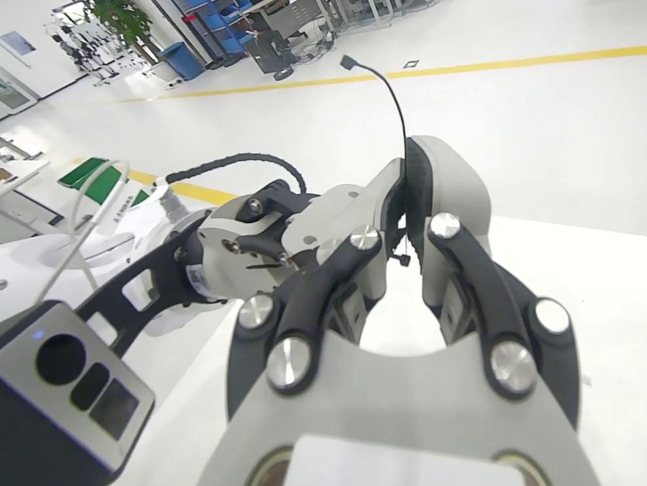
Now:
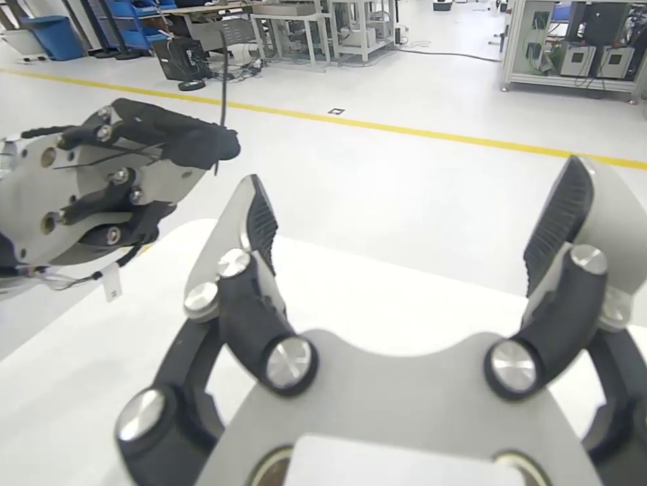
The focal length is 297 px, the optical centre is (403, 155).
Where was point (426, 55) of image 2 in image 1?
out of view
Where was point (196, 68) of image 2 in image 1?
[282, 57]
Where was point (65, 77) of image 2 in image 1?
[198, 92]
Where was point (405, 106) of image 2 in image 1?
[482, 38]
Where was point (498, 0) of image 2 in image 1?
out of view
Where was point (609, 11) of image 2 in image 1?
out of view
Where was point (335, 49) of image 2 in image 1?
out of view
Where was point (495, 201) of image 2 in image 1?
[611, 123]
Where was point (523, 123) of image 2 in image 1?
[639, 19]
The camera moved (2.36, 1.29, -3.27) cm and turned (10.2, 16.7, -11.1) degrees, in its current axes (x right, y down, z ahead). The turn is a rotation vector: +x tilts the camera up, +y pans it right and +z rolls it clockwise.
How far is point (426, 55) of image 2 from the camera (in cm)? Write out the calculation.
Match in image 1: out of view, so can't triangulate
Estimated depth ≈ 436.9 cm
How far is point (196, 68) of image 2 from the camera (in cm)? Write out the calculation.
Match in image 1: (282, 57)
Lens distortion: small
With the camera's turn undone = (282, 57) rotated by (-10.2, -16.7, 11.1) degrees = (195, 69)
Shift in x = 195 - 196 = -1 px, too small to triangulate
Estimated depth ≈ 339.3 cm
